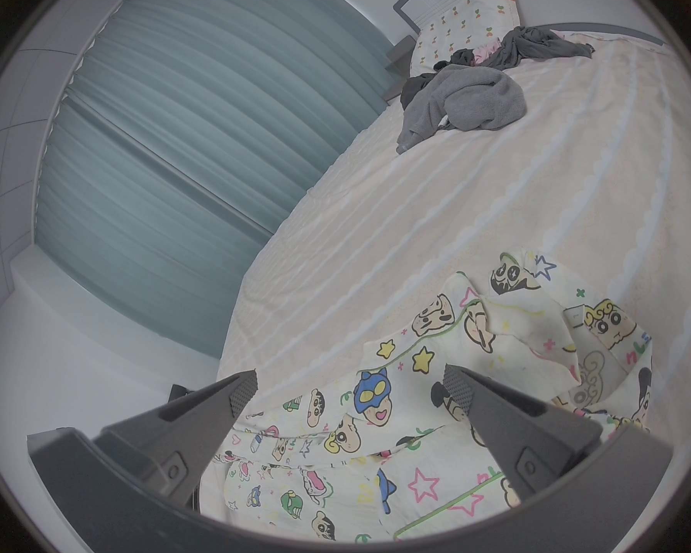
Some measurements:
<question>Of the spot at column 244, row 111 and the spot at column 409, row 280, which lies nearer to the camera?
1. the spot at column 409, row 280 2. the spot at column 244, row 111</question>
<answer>1.</answer>
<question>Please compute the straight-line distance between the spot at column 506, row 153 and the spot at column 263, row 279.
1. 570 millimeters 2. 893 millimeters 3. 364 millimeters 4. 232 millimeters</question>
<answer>2.</answer>
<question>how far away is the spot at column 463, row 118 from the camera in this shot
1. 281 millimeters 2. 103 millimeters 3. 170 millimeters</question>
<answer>1.</answer>
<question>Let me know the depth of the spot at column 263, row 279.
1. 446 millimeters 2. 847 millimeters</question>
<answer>2.</answer>
